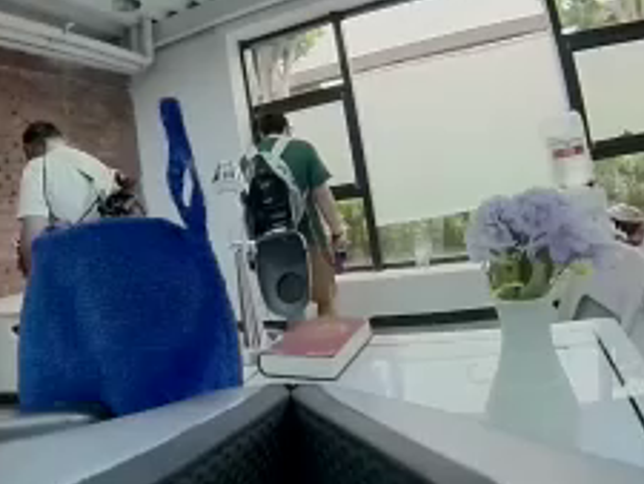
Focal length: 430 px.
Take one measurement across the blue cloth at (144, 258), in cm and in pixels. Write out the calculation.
Real size ≈ 5.9 cm
Opposite edges: (30, 287), (208, 242)
Apparent size = √((208 − 30)² + (287 − 242)²) = 184 px
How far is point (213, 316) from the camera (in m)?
0.135
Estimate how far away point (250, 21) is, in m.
3.621
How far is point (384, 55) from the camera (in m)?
3.468
